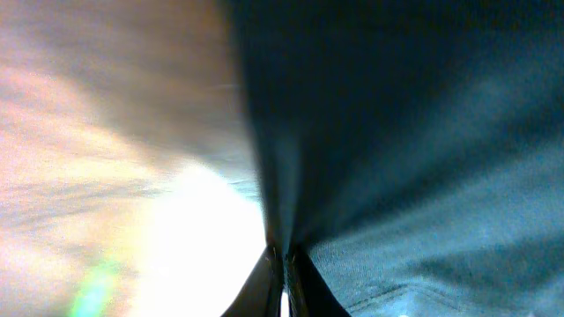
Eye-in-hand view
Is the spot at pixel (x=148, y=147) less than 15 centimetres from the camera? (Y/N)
Y

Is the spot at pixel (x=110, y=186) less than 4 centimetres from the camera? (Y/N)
N

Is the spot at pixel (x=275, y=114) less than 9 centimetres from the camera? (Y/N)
Y

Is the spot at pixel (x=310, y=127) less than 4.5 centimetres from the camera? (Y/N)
N

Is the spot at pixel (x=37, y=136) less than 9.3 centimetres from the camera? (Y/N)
Y

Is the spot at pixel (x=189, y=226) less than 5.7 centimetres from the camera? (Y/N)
N

